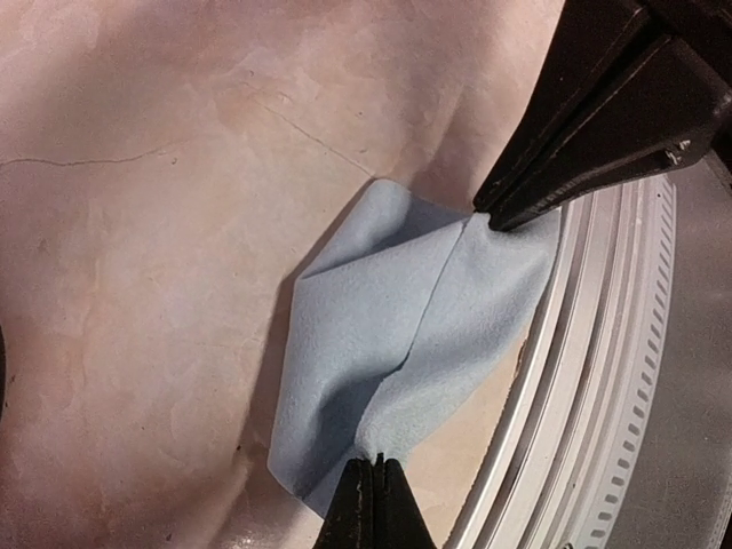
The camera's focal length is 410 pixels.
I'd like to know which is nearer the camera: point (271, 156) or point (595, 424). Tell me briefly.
point (271, 156)

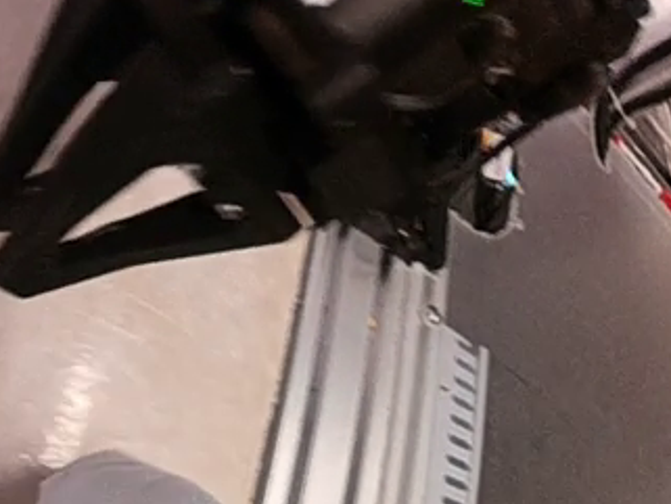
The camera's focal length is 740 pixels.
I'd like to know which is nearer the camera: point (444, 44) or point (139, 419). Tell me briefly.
point (444, 44)

